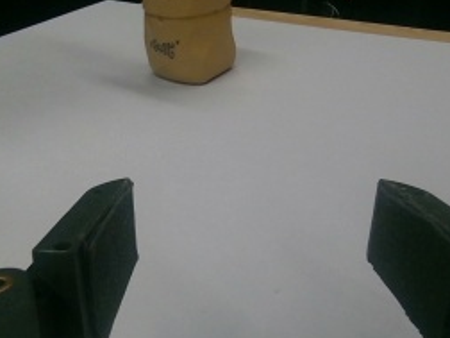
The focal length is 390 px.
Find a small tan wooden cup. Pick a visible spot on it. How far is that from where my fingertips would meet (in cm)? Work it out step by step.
Where the fingertips would meet: at (249, 221), depth: about 11.2 cm
Small tan wooden cup: at (190, 40), depth: about 32.0 cm
Ahead = object depth - fingertip depth = 32.0 - 11.2 = 20.8 cm
Right of the fingertips: about -3.2 cm
Down from the fingertips: about -13.4 cm
Distance = sqrt(ahead^2 + right^2 + down^2) = sqrt(20.8^2 + (-3.2)^2 + (-13.4)^2) = 24.9 cm
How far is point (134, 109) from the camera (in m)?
0.32
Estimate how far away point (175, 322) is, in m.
0.16
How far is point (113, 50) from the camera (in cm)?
44.1
